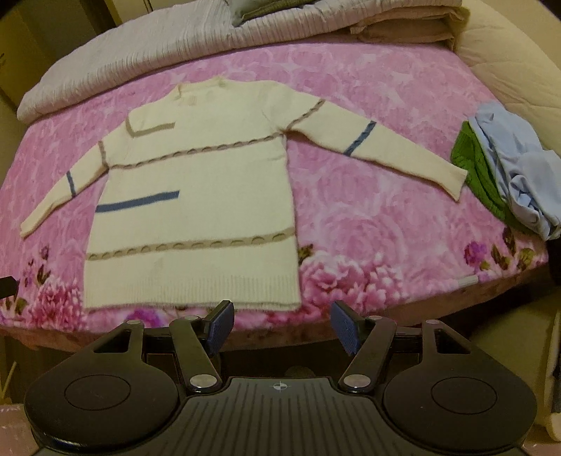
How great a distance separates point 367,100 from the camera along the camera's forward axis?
544 millimetres

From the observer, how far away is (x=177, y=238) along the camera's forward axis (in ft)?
1.479

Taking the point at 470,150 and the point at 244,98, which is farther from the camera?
the point at 244,98

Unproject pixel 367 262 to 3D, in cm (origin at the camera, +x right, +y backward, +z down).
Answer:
(15.2, -40.8, 3.6)

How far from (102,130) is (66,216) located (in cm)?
29.5

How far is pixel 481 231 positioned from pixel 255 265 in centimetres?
45.4

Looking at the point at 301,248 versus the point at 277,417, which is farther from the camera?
the point at 301,248

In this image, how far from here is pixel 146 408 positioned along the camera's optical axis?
42 millimetres

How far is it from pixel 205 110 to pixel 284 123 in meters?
0.213

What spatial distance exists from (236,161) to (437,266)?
0.431 meters

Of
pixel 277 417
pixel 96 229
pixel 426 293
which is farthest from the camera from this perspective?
pixel 96 229

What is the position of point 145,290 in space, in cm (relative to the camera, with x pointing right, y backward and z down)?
(-23.4, -42.0, 9.0)

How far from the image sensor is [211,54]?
0.681 meters

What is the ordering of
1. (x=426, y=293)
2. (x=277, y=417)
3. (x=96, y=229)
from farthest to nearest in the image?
(x=96, y=229) → (x=426, y=293) → (x=277, y=417)

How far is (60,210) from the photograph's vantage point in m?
0.525

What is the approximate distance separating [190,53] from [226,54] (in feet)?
0.394

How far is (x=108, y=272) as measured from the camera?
0.439 m

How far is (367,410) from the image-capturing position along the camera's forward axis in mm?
45

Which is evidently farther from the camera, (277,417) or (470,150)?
(470,150)

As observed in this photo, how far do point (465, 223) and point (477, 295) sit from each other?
0.510 feet

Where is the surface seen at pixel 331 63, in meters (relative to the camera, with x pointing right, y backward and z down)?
(0.162, -0.609, -0.508)

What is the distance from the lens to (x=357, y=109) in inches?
21.06

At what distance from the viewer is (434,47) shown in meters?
0.639
